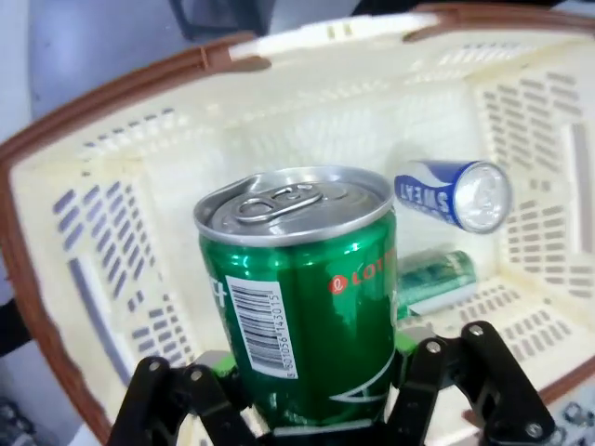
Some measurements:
more distant of the surface at (403, 135) / the basket at pixel (102, 250) ... surface at (403, 135)
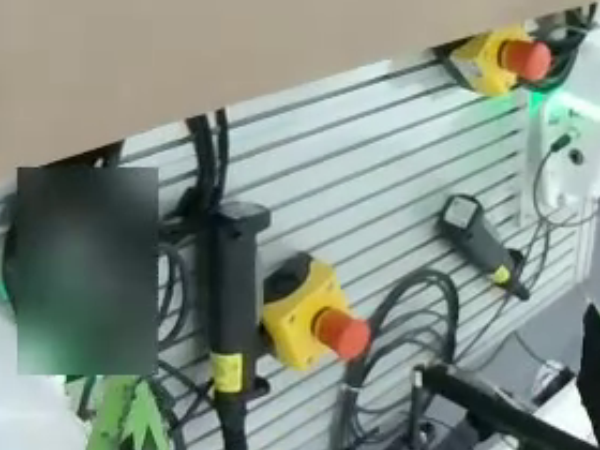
more distant of the surface at (414, 7) / the surface at (22, 144) ... surface at (414, 7)
